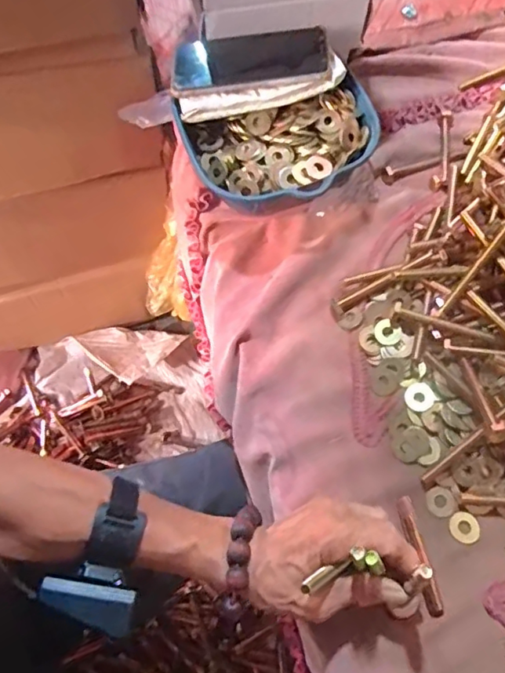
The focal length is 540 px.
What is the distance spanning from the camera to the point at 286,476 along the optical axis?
476mm

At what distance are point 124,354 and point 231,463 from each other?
45.3cm

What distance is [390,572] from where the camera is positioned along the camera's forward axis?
0.393 m

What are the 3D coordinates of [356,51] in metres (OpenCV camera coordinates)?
(0.126, -0.344, 0.622)

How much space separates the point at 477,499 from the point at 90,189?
56.1cm

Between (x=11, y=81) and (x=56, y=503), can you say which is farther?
(x=11, y=81)

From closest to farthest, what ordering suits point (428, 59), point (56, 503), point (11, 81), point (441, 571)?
point (56, 503) < point (441, 571) < point (11, 81) < point (428, 59)

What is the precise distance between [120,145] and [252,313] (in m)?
0.292

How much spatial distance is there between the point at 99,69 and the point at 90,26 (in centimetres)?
5.9

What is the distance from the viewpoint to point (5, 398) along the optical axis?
0.952 meters

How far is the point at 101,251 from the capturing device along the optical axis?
80.7cm

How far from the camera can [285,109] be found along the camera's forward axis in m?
0.519

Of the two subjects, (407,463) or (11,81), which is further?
(11,81)

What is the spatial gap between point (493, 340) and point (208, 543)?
1.000 ft

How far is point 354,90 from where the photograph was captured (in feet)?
1.733

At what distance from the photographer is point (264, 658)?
81.7 cm

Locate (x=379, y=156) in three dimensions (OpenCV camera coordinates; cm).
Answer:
(14.0, -19.8, 57.3)

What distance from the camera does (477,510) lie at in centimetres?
46.2

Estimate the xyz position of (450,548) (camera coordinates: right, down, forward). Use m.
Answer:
(0.165, 0.174, 0.453)

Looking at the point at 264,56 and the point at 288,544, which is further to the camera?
the point at 264,56

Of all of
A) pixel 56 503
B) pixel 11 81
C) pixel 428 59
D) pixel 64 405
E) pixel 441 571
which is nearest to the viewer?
pixel 56 503

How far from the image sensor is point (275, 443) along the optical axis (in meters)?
0.484

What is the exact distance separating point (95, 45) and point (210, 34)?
119mm
